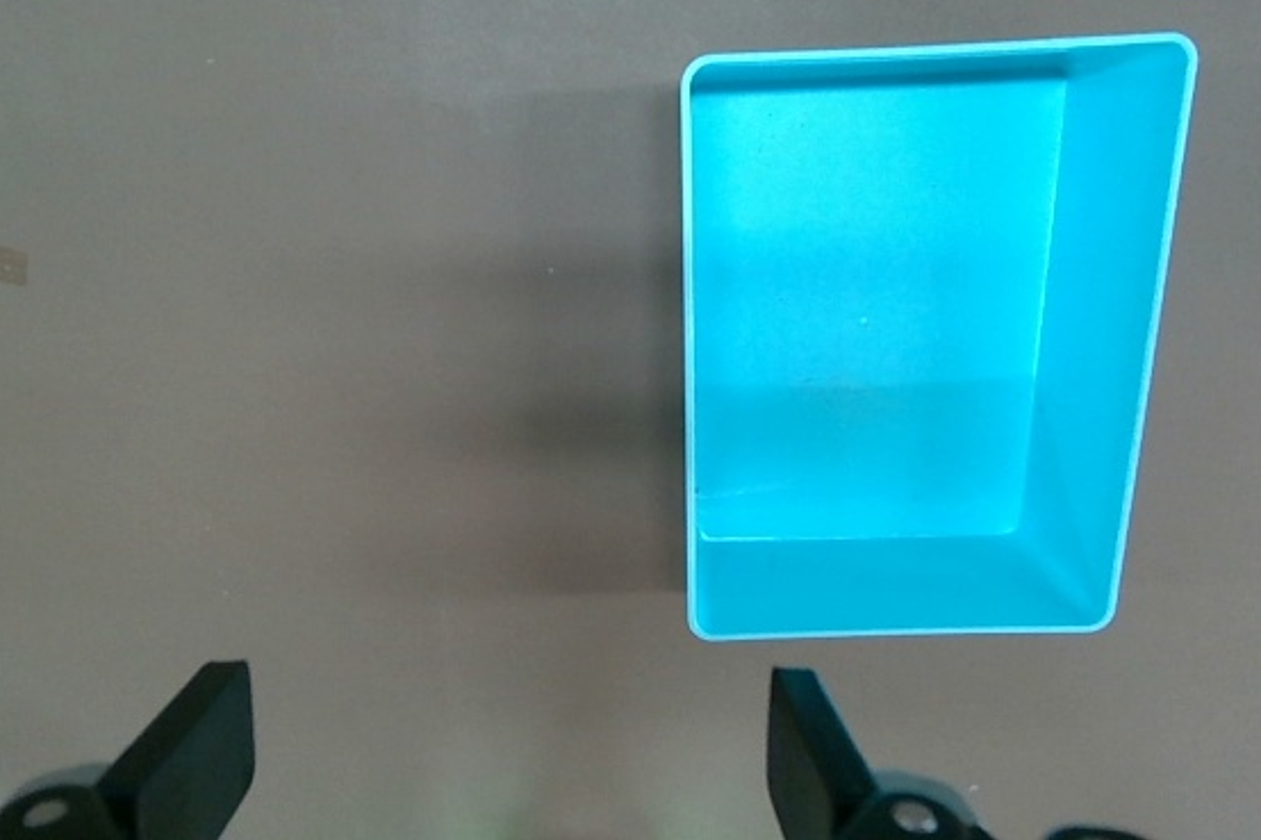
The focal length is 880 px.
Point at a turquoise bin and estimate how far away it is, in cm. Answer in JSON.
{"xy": [927, 231], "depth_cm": 53.4}
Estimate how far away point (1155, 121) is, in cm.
43.2
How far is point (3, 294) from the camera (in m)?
0.572
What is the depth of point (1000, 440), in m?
0.569
